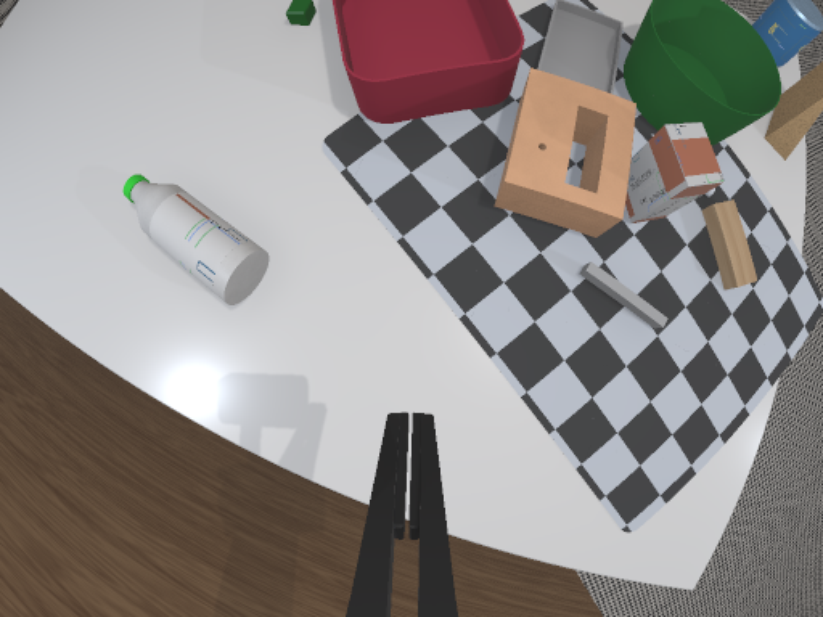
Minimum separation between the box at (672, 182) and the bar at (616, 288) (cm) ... 6.6
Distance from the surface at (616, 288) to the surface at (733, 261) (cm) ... 14.4
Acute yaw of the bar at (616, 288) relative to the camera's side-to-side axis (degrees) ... 33
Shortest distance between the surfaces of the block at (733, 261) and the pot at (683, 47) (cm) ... 6.8
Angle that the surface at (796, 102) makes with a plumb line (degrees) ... 0
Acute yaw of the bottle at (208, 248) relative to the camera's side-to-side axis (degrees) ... 35
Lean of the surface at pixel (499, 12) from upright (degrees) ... 0
